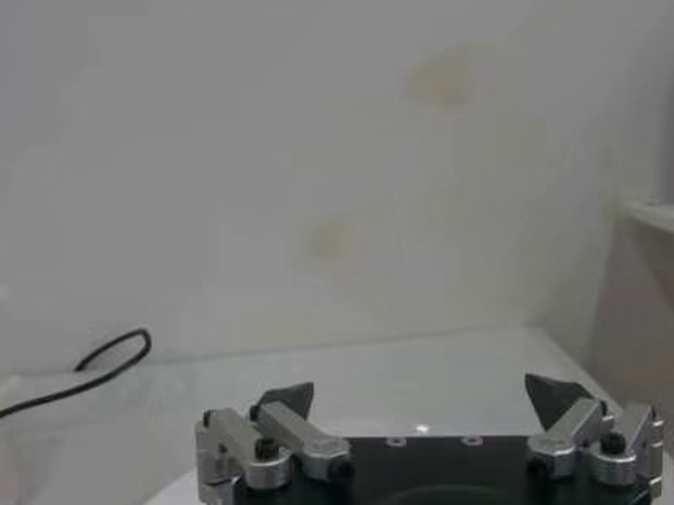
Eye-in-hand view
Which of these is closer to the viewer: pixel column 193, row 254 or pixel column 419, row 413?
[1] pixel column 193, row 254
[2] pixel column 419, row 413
2
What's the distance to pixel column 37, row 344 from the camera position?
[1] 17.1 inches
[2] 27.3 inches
2
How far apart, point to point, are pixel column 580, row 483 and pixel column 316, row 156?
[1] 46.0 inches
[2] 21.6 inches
2
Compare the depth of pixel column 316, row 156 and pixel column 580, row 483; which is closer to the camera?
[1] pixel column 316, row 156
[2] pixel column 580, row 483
2
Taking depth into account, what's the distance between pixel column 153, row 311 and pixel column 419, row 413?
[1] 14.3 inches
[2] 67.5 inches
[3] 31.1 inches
1
